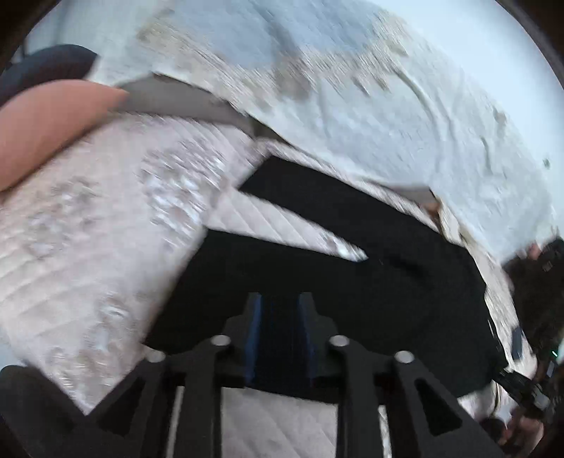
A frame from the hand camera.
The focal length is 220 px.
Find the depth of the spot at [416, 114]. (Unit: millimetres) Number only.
405
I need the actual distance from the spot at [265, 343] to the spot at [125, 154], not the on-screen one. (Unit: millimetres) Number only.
374
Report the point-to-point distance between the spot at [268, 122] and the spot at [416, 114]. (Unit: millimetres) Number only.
391
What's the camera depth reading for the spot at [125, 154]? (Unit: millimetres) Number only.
290
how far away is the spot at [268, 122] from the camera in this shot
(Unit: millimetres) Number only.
469
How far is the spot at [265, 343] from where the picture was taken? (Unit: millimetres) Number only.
171
